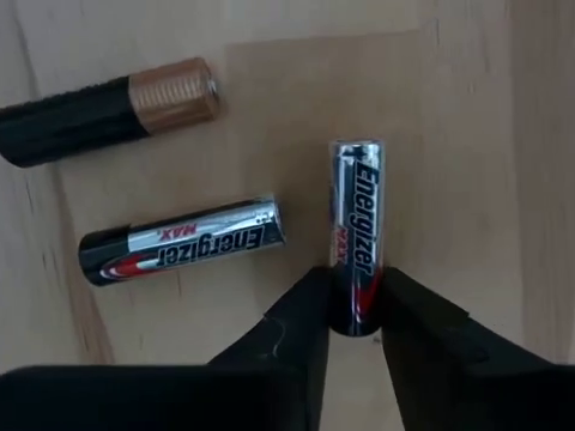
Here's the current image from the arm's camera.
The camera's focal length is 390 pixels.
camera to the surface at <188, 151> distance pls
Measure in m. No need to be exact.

Roughly 0.10 m from the viewpoint.

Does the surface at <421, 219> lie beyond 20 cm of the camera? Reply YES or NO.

NO

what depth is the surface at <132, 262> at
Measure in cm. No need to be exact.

Roughly 9 cm.

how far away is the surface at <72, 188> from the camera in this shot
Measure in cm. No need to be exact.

I'd say 10 cm.

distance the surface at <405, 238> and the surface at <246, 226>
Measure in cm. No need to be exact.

Roughly 4 cm.

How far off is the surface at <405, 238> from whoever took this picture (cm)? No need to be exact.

10 cm, roughly.

